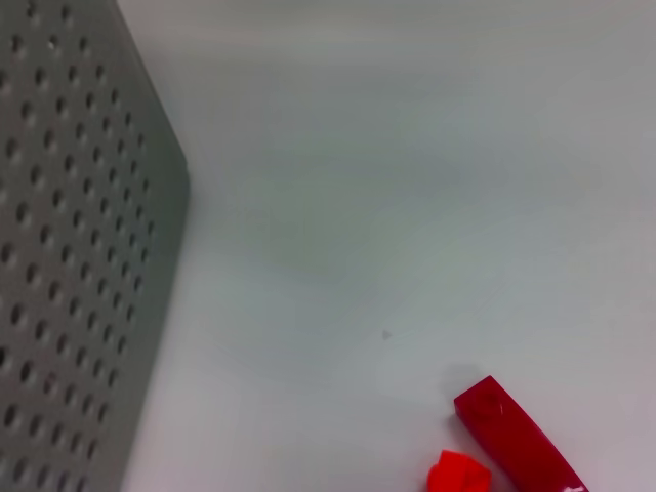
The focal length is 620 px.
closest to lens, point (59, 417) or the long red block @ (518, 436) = Point (59, 417)
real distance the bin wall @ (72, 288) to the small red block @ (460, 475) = 12.2 cm
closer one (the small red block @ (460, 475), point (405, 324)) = The small red block @ (460, 475)
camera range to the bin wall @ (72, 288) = 16.1 cm
